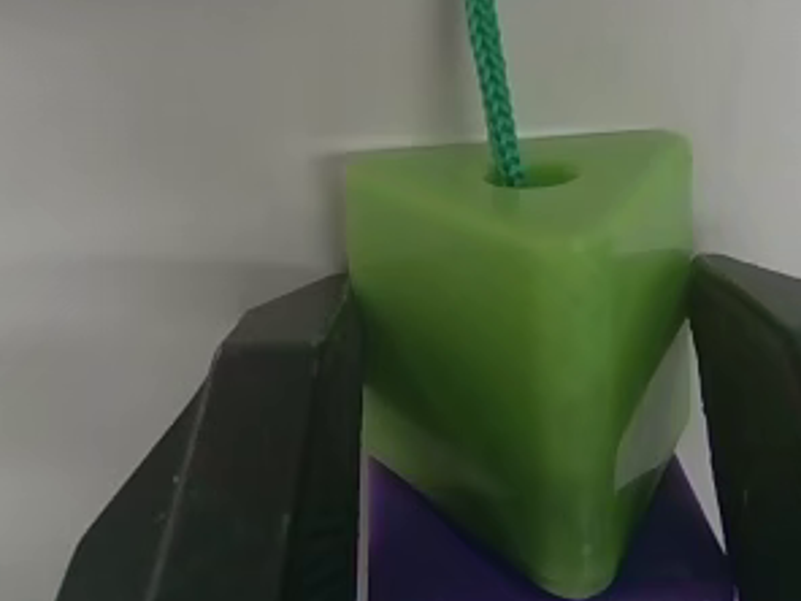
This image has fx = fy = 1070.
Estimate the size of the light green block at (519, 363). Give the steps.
Real size: about 3.1 cm
Edge pixels: (519, 190), (519, 567)
Size in pixels = 567 - 190 = 377 px
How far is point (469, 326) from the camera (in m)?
0.08
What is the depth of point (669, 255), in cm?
9.1
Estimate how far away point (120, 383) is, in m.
0.11
